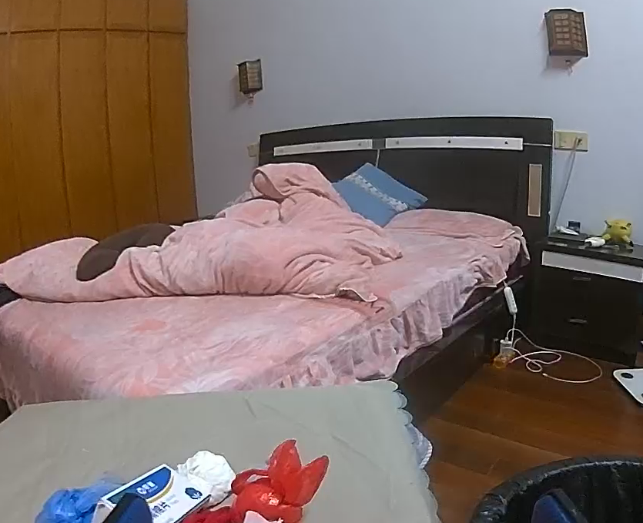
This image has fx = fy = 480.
How far away from the viewer does the surface at (85,25) sit (meters)? Leave out the unit.
Answer: 2.89
How far from the camera would you say the crumpled red bag is (meters)? Leave out the unit.
Answer: 0.34
For the surface at (514,375) and the surface at (390,143), whose distance to the camera is larger?
Answer: surface at (390,143)
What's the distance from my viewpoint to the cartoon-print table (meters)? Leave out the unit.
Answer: Can't see any cartoon-print table.
Find a stiffer box and give the pixel.
Answer: (162,501)
